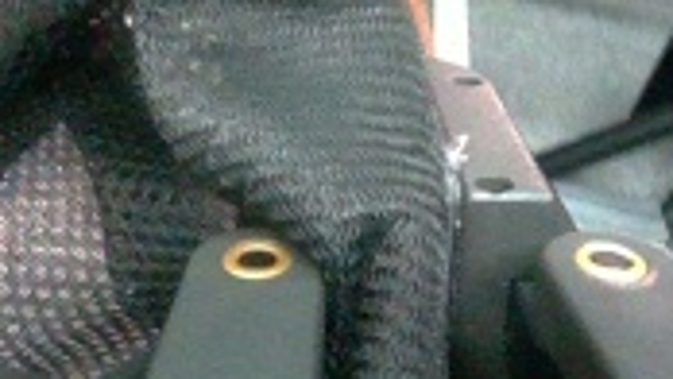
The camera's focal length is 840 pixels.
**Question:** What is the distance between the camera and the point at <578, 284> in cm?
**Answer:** 7.3

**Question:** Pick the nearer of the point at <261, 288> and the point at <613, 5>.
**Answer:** point at <261, 288>

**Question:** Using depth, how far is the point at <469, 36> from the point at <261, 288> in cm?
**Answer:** 171.9

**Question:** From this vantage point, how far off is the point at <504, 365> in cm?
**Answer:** 8.5

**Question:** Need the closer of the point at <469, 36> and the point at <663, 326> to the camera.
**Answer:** point at <663, 326>

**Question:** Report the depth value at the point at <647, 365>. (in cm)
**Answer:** 6.3

